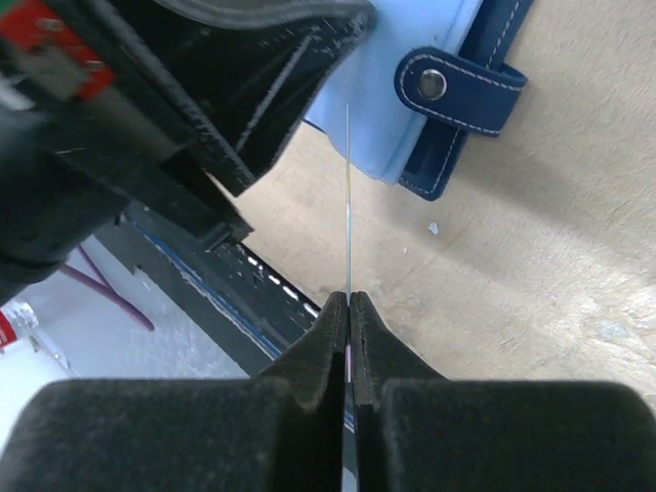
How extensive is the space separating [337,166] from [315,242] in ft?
0.172

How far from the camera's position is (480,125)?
0.151 metres

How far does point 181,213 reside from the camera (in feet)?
0.434

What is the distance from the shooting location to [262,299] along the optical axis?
0.311 m

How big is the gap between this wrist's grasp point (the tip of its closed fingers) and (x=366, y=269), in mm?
93

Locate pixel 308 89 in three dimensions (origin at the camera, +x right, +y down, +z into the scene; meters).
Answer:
(-0.007, -0.054, 0.156)

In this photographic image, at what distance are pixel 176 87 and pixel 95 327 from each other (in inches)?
21.65

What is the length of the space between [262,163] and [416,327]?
125 mm

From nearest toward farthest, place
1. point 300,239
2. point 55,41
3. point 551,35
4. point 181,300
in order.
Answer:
point 55,41, point 551,35, point 300,239, point 181,300

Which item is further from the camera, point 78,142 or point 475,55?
point 475,55

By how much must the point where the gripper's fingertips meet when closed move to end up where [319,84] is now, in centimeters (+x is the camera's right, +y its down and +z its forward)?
(-1.0, -7.5, 0.9)

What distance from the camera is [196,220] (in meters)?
0.139

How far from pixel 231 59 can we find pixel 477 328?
157mm

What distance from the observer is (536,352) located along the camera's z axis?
7.59 inches

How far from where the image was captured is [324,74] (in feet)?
0.515

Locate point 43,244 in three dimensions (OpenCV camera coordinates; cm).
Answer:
(-7.6, 0.0, 12.2)

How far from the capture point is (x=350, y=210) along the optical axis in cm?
23.0

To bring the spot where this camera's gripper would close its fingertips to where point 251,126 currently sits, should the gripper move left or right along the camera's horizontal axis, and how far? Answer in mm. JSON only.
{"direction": "left", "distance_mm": 32}

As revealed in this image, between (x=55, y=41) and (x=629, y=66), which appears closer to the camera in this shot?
(x=55, y=41)

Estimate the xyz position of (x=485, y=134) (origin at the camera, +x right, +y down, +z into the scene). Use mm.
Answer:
(56, -39, 155)

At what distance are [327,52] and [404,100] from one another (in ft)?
0.101

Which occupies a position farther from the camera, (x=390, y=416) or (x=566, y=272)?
(x=566, y=272)

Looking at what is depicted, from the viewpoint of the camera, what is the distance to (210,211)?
0.466 feet

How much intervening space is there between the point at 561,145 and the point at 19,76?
15.4 cm

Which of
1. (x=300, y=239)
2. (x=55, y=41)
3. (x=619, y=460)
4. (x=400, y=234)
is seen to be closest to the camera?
(x=619, y=460)

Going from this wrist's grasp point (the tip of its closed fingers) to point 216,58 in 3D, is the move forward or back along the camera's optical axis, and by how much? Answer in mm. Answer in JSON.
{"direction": "back", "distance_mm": 24}

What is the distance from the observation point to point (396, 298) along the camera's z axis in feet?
0.772
